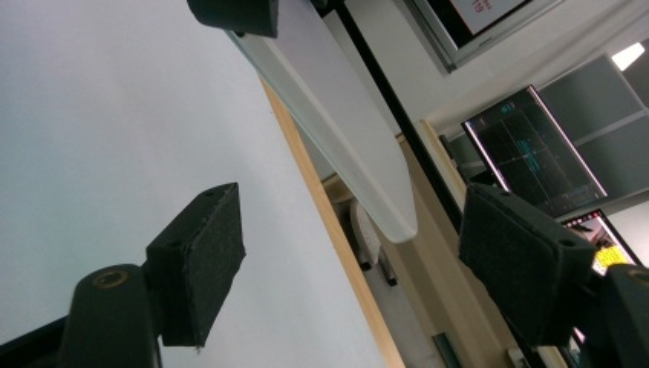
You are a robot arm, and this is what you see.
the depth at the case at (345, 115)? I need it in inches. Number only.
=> 5.0
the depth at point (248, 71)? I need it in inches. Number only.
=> 18.8
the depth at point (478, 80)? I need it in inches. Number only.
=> 49.8
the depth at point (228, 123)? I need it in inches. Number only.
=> 14.5
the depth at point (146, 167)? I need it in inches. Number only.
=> 9.7
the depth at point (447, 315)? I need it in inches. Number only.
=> 51.7
